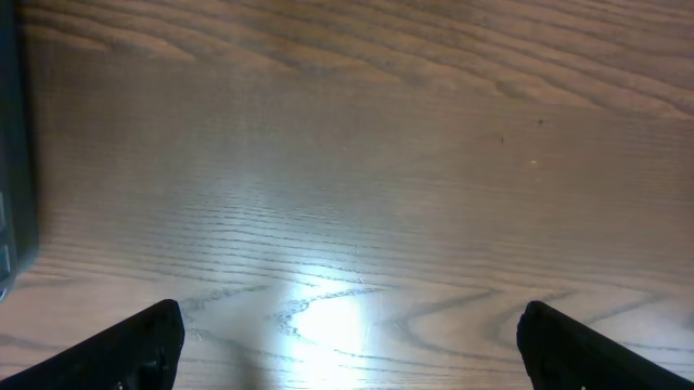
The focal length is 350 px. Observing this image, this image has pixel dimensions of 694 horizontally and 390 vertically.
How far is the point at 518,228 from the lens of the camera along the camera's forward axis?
329 mm

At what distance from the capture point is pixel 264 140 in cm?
28.1

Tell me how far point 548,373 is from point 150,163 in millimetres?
287

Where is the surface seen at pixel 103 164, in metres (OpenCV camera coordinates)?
(-0.190, -0.025, 0.270)

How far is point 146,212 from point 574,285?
40.3 centimetres

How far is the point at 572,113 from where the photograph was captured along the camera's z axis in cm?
31.0

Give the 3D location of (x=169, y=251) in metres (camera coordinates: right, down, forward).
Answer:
(-0.150, 0.047, 0.292)

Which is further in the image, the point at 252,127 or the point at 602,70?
the point at 602,70

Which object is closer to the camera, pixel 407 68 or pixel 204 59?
pixel 204 59

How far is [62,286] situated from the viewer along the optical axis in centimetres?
28.7

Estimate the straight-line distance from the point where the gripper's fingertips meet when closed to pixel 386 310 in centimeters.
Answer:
25.0

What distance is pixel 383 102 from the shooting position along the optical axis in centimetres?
28.7

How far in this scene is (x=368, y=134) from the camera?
0.291 m

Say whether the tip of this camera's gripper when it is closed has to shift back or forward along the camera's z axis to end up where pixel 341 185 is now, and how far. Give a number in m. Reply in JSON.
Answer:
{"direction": "forward", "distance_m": 0.203}

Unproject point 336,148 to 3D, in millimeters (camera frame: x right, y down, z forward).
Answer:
(-11, -39, 291)

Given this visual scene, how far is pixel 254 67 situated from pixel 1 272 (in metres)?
0.216

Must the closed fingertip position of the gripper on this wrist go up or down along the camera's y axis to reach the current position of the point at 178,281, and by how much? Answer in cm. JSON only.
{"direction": "down", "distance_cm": 3.9}

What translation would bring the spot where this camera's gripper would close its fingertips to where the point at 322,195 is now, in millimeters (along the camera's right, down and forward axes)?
(-22, -34, 203)

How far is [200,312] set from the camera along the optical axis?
30.8 centimetres

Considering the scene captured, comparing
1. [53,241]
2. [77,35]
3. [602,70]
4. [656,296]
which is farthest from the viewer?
[656,296]

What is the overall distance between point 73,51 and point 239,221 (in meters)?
0.170

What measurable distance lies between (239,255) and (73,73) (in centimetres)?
18.2

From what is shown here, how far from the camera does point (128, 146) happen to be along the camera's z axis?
269 mm

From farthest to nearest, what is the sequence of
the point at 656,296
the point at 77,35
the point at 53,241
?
the point at 656,296 > the point at 53,241 > the point at 77,35

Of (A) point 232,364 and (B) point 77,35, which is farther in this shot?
(A) point 232,364

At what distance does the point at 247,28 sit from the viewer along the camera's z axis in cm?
26.1

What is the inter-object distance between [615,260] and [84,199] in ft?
1.599
